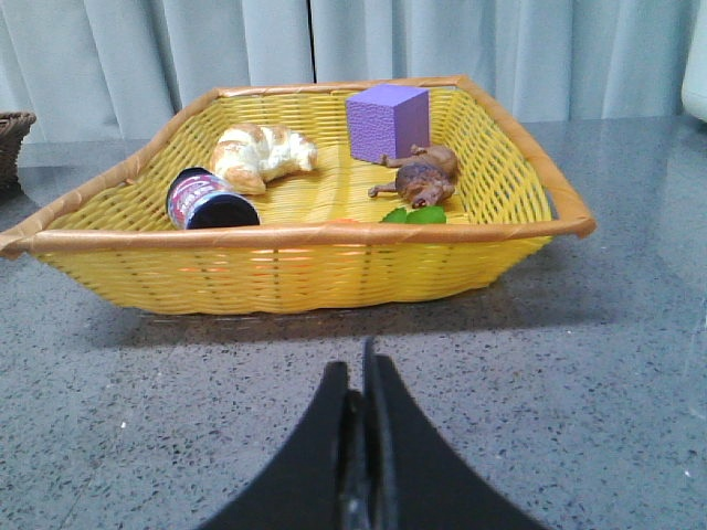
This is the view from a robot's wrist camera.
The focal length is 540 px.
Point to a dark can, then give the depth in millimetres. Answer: 208,202, 339 mm
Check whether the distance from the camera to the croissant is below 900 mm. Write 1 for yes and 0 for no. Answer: 1
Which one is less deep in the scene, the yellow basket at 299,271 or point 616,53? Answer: the yellow basket at 299,271
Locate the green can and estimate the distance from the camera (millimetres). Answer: no green can in this image
